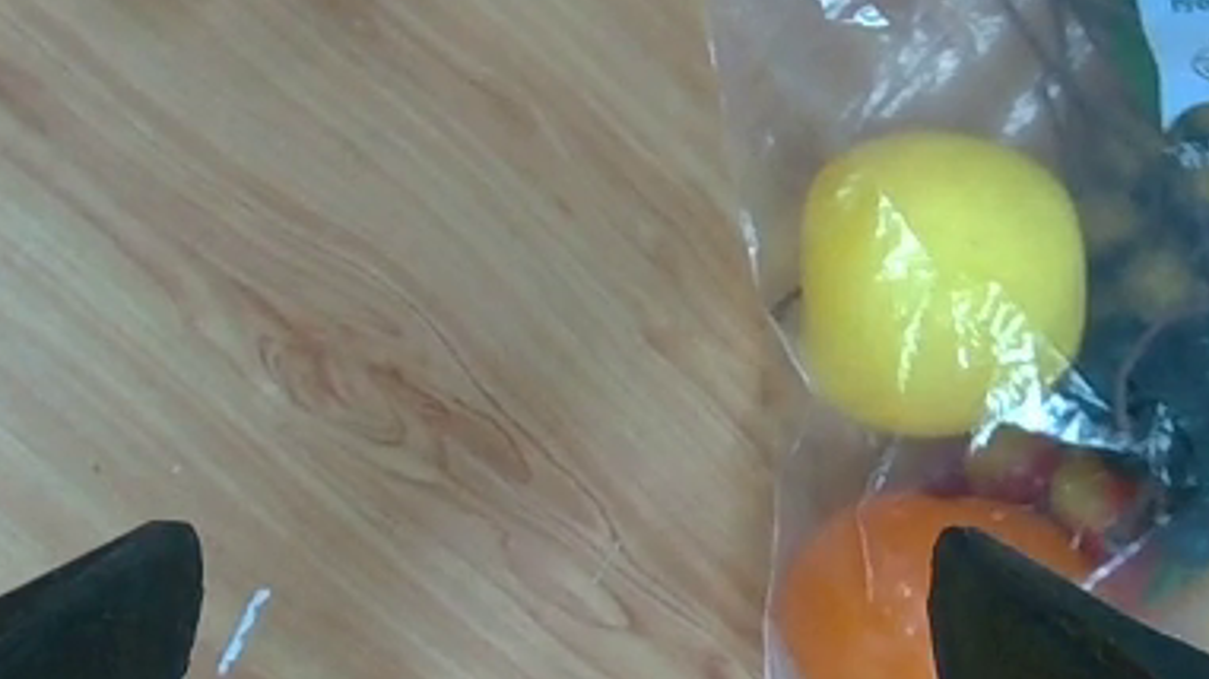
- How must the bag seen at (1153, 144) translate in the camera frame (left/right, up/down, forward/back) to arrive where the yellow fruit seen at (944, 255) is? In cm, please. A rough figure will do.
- left 6 cm, down 3 cm, back 1 cm
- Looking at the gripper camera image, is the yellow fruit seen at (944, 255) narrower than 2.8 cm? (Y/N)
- N
